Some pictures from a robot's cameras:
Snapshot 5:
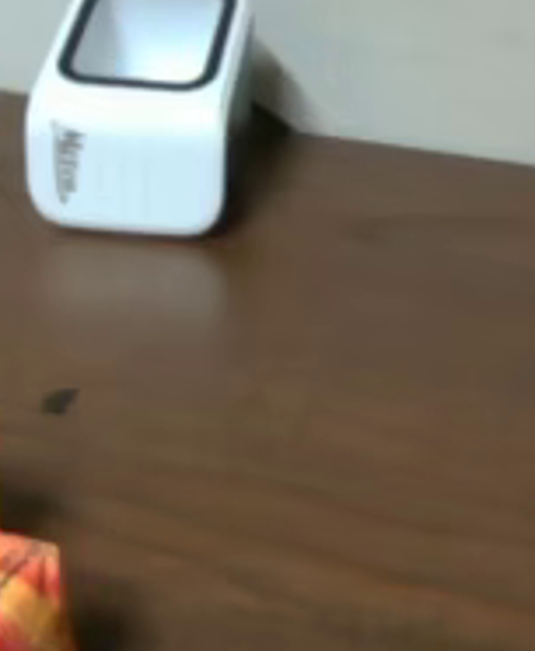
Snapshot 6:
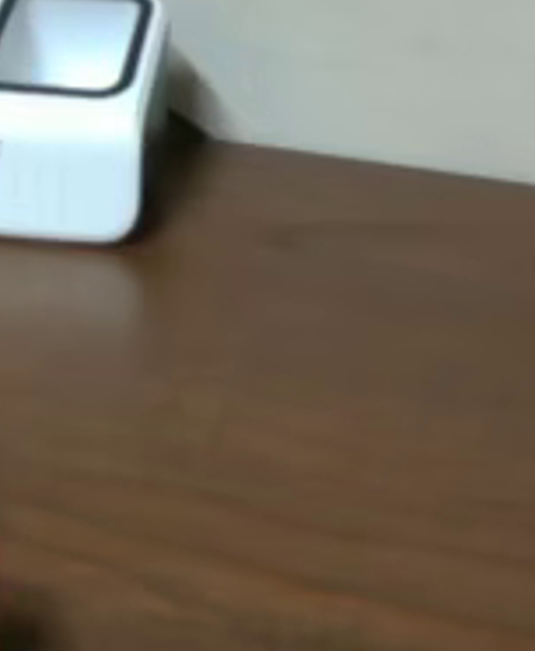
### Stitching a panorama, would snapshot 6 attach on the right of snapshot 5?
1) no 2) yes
2

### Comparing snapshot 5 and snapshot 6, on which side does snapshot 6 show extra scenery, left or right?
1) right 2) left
1

